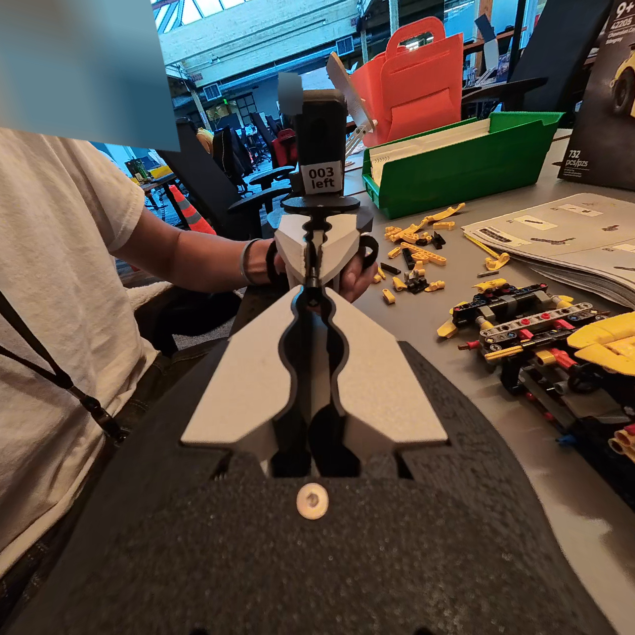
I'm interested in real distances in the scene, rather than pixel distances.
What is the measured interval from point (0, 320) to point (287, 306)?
0.248 metres

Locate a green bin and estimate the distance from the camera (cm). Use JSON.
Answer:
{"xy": [457, 175], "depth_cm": 46.2}

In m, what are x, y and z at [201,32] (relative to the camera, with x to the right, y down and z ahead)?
(-2.135, -5.243, 4.908)

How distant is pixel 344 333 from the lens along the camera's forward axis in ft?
0.326

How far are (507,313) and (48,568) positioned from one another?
1.481 ft

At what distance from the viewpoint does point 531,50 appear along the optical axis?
105.8cm

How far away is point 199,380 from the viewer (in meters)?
0.080

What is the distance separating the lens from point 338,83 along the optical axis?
0.868m

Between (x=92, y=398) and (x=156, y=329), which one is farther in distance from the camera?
(x=156, y=329)

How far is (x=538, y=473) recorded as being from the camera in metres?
0.158

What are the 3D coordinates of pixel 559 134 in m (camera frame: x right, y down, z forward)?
(0.600, -0.455, 0.660)

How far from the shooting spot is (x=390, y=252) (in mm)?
400

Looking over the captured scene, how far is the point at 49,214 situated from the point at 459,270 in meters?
0.440

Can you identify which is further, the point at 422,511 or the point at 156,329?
the point at 156,329

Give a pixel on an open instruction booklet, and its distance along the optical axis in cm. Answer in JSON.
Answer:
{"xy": [567, 240], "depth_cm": 31.5}

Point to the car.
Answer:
(529,340)

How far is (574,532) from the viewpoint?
0.135m

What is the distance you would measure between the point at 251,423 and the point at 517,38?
3.216 meters

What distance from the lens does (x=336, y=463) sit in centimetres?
18.9

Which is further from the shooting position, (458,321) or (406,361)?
(458,321)
